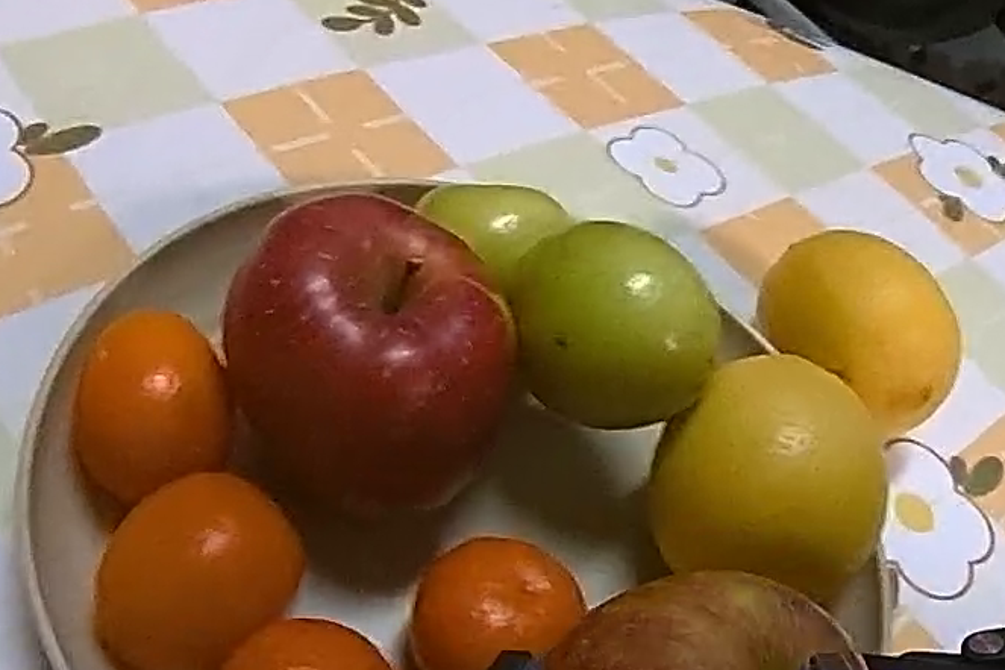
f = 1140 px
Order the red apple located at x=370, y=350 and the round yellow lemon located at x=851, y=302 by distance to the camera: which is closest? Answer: the red apple
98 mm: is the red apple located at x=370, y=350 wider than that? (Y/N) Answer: N
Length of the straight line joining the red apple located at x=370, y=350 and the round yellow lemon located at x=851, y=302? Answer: 139 mm
